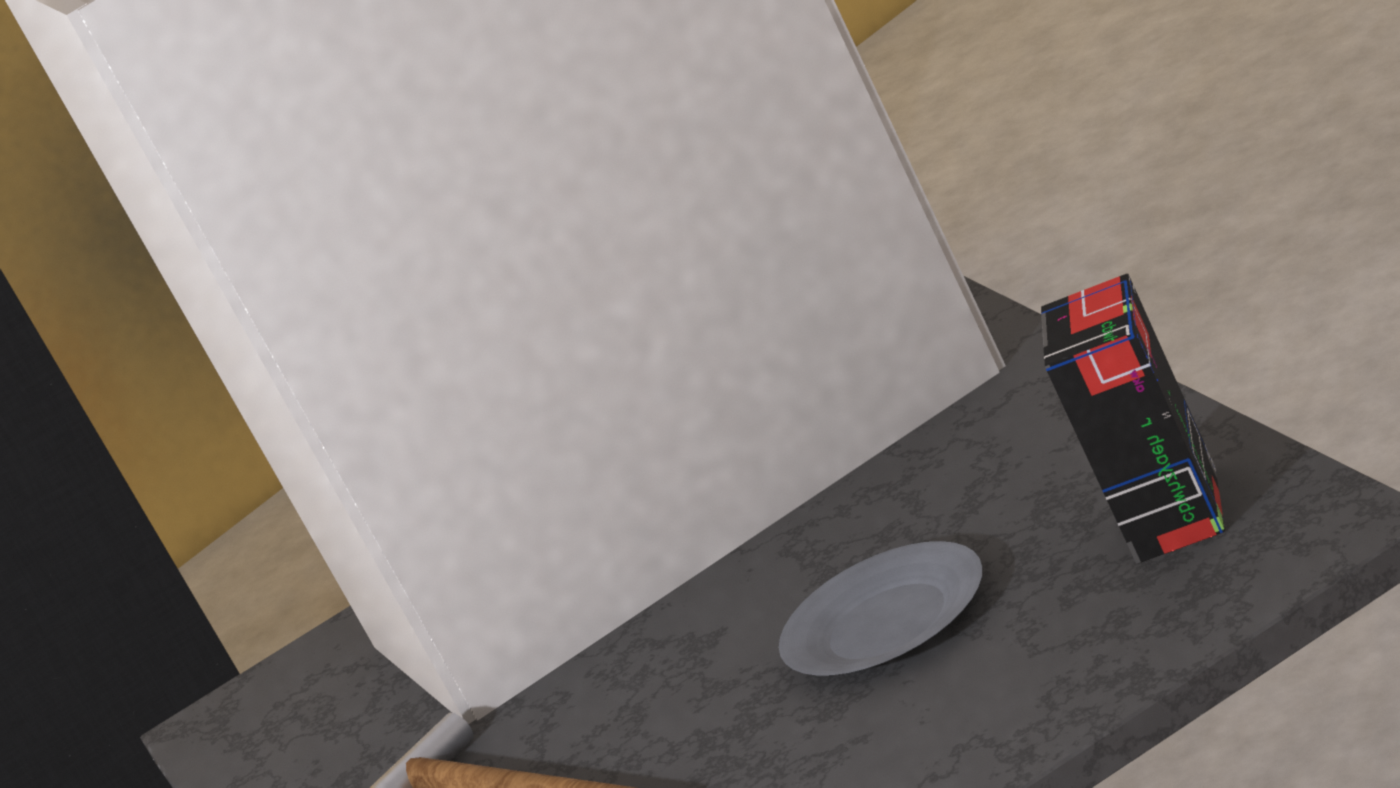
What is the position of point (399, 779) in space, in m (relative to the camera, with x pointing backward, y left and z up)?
(-2.708, 0.220, -0.282)

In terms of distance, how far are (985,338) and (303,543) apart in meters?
2.44

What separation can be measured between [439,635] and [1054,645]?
0.50 meters

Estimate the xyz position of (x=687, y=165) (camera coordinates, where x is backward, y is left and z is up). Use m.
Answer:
(-2.756, 0.009, 0.170)

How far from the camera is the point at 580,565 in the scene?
9.158 ft

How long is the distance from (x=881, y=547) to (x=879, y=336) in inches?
7.72

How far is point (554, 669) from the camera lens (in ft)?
9.19

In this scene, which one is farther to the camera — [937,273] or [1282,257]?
[1282,257]

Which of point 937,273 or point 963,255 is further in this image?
point 963,255

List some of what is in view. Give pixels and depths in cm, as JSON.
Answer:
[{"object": "box", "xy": [1131, 418], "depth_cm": 249.9}]

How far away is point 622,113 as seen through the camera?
2726mm

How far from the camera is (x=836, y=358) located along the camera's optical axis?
2.84 meters

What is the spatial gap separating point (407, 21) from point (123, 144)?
0.22 meters

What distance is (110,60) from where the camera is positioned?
8.397 ft

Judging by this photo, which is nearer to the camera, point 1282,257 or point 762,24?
point 762,24

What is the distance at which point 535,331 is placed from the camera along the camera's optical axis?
2.73m

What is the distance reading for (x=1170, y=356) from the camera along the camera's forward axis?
4.51 metres

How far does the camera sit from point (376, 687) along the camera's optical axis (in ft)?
9.55
